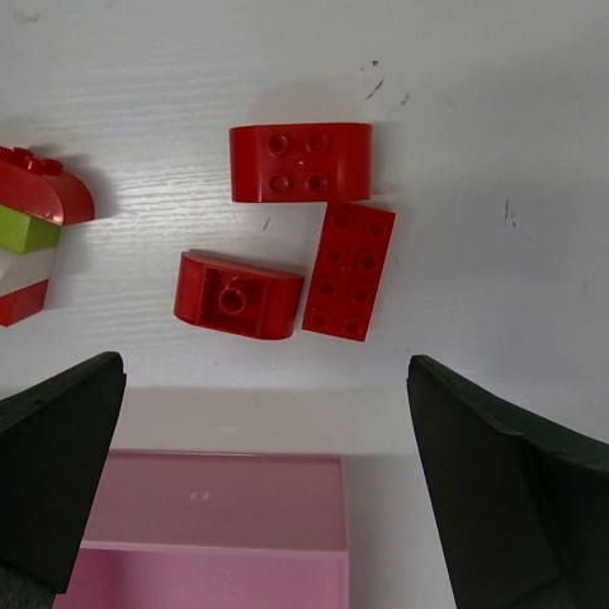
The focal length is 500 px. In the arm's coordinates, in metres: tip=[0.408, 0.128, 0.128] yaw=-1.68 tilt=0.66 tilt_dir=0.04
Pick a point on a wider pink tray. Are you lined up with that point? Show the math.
Wider pink tray: pixel (190, 532)
Spot straight below the gripper: (294, 297)
Error right in the image ≈ -0.041 m
Error up in the image ≈ -0.098 m
Image right, in the arm's axes = (cos(yaw), sin(yaw)) = (cos(-1.68), sin(-1.68)) = (-0.109, -0.994)
Image up, in the arm's axes = (-sin(yaw), cos(yaw)) = (0.994, -0.109)
Move = error right · image right + error up · image up = -0.041 · (-0.109, -0.994) + (-0.098) · (0.994, -0.109) = (-0.093, 0.051) m
New position = tip + move = (0.408, 0.128) + (-0.093, 0.051) = (0.315, 0.179) m
Distance to move = √((-0.093)² + 0.051²) = 0.106 m
Lined up (within 0.02 m)? 0.106 ≥ 0.02, so no
